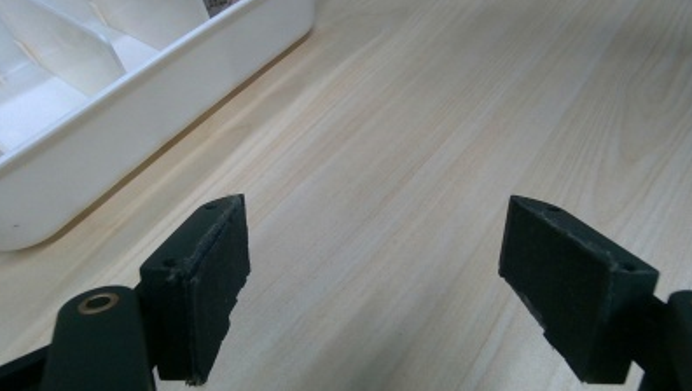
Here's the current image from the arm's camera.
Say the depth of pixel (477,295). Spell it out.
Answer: Fifteen centimetres.
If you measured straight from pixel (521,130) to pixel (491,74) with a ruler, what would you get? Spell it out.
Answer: Five centimetres.
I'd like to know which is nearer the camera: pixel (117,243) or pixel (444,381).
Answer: Pixel (444,381).
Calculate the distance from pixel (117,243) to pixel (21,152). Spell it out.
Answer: Five centimetres.
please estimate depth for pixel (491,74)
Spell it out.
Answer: Twenty-three centimetres.
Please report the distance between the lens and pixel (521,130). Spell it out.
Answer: Twenty centimetres.
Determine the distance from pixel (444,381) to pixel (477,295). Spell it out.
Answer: Four centimetres.
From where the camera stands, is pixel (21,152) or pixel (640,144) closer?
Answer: Pixel (21,152).
